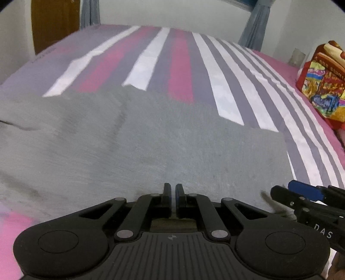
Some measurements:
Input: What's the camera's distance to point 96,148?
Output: 19.9 centimeters
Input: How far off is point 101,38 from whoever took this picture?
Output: 56.6 centimeters
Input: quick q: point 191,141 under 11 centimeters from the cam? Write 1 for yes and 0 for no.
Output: 0
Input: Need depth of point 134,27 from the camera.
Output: 81.0 centimeters
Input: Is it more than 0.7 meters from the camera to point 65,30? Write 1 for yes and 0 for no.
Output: 1
